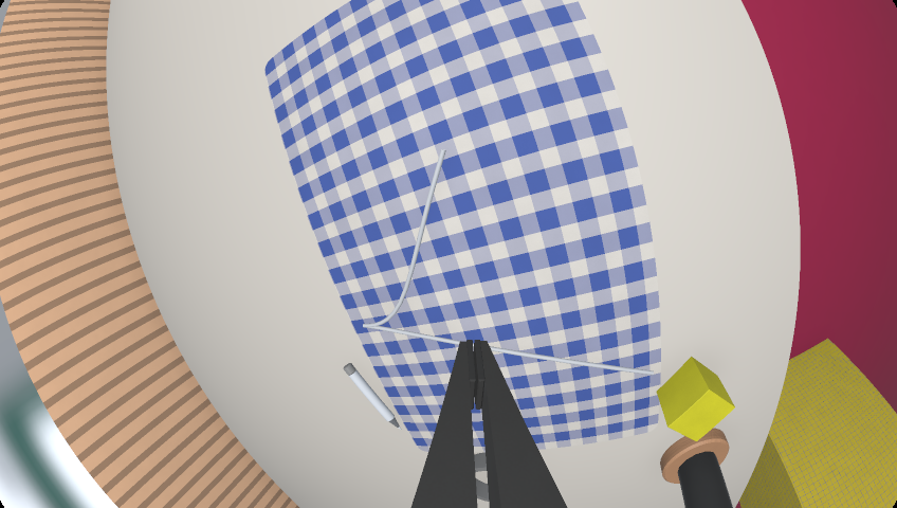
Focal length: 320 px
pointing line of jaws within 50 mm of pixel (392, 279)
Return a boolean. False
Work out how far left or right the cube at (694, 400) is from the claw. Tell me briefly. From here, 194 mm to the right.
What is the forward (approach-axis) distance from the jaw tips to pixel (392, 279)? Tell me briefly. Approximately 150 mm.
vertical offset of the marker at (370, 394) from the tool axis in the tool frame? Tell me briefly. Moving 185 mm down aligns it.
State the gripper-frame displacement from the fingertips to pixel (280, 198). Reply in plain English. To get to pixel (280, 198): 187 mm to the left, 33 mm up and 190 mm forward.
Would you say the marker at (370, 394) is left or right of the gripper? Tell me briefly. The answer is left.
